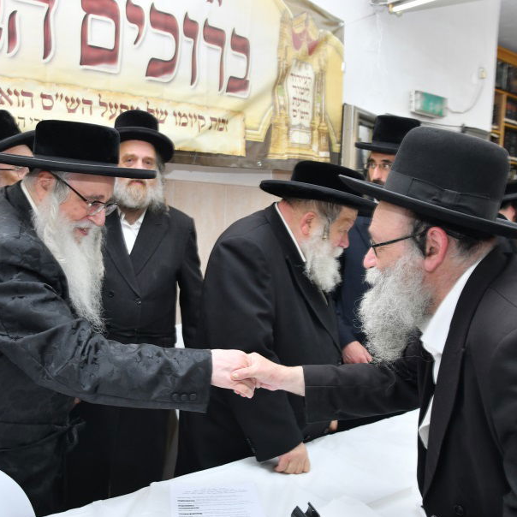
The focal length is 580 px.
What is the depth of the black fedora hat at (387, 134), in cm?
228.0
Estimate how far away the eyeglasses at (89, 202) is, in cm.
137.5
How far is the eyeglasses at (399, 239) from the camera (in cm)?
104.0
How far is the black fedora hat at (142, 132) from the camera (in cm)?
224.0
